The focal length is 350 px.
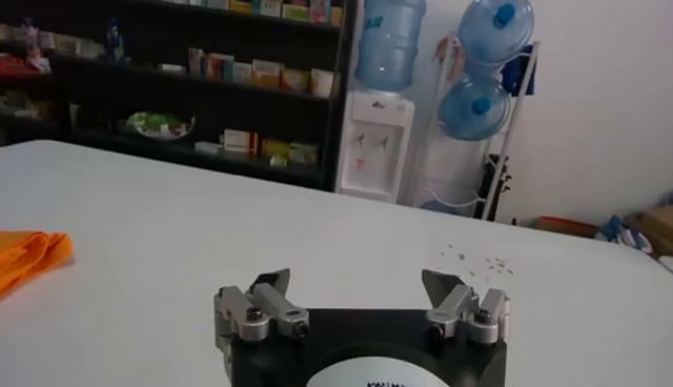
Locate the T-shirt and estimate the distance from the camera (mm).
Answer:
[29,252], 361 mm

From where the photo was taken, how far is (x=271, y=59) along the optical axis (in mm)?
1845

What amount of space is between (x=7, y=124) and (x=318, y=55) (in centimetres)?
212.2

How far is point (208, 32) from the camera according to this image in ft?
6.026

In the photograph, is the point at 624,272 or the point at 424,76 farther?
the point at 424,76

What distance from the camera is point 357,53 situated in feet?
5.681

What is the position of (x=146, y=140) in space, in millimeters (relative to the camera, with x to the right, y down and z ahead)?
(-1049, -294, 1851)

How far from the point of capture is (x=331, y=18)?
164.6cm

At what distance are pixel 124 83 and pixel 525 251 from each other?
7.389 feet

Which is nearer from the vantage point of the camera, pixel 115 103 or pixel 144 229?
pixel 144 229

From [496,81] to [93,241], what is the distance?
1556 millimetres

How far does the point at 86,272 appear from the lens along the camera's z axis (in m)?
0.371

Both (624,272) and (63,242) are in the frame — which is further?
(624,272)

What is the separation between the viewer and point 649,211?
5.887 ft

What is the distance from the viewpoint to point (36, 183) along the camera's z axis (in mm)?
546

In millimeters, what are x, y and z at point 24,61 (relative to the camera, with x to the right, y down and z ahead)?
(-1443, -609, 1565)

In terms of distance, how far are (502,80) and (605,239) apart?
992mm

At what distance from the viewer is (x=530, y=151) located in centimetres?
185.1
